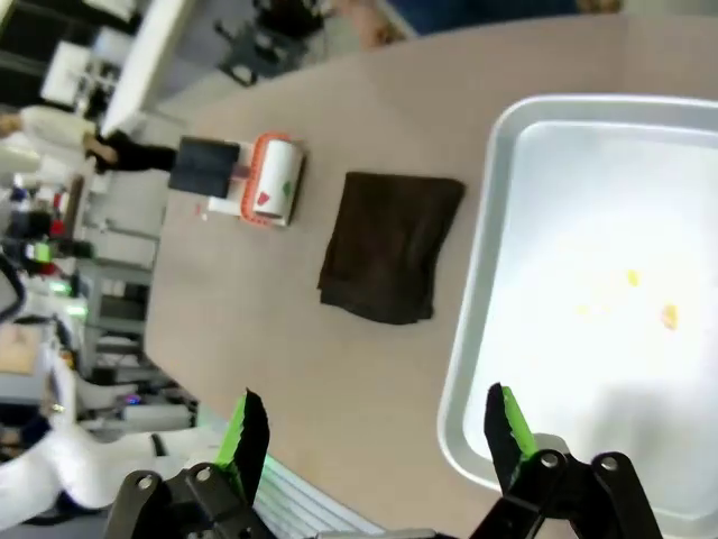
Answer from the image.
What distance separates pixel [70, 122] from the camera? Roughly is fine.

around 179 centimetres

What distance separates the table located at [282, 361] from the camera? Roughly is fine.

around 55 centimetres

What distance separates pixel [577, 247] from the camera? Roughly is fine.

around 32 centimetres

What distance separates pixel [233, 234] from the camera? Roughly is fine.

around 67 centimetres

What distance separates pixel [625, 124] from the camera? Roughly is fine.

around 30 centimetres

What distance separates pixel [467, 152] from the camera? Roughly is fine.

around 41 centimetres

